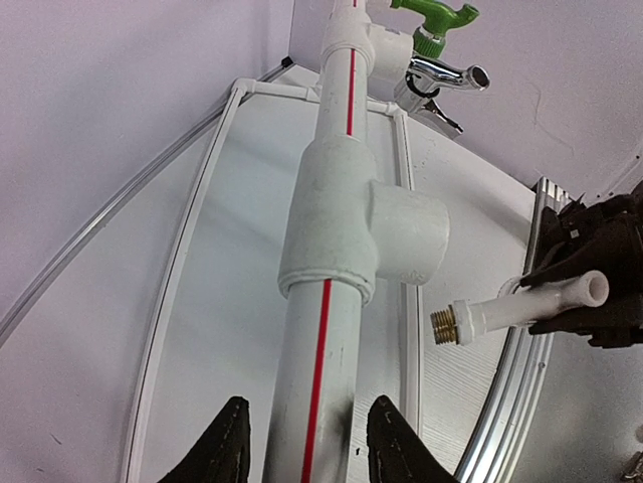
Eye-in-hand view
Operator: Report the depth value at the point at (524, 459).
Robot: 40.2 centimetres.
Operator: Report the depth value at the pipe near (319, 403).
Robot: 8.8 centimetres.
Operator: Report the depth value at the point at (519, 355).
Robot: 49.6 centimetres.
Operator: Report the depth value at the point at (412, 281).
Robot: 12.8 centimetres.
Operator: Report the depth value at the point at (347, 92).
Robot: 16.1 centimetres.
